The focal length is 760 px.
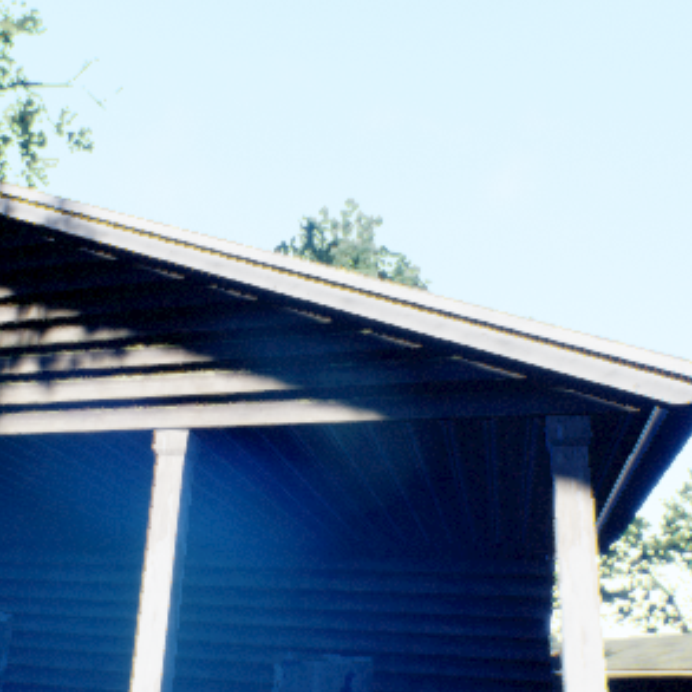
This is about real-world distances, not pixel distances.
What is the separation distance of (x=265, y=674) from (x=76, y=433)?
5.23 m

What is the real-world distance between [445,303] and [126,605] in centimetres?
736

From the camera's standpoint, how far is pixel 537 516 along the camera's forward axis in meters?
7.00

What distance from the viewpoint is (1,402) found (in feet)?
17.7

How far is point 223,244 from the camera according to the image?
484cm

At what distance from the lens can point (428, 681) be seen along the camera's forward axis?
864cm

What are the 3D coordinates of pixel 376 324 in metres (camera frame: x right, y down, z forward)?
(0.16, -0.10, 4.58)

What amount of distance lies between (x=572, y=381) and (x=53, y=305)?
12.4 feet

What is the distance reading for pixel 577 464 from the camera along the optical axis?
4.47 meters

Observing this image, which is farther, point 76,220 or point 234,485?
point 234,485

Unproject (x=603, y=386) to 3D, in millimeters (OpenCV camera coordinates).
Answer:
(1303, 236, 4128)

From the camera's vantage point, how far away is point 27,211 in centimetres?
543

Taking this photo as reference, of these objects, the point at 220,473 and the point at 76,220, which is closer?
the point at 76,220

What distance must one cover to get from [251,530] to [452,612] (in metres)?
2.66

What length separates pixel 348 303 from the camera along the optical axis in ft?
15.1

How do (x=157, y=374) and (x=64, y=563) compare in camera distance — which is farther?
(x=64, y=563)

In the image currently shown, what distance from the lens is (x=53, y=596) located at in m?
9.88

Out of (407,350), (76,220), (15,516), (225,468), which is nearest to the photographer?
(407,350)

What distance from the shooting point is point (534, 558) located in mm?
9042

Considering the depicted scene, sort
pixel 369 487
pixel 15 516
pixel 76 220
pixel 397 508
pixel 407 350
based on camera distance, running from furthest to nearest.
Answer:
pixel 15 516, pixel 397 508, pixel 369 487, pixel 76 220, pixel 407 350

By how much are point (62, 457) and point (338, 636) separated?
4.77m

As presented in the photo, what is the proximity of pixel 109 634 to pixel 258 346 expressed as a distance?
6355mm

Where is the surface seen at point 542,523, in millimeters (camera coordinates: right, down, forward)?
(1800, 1703, 7262)
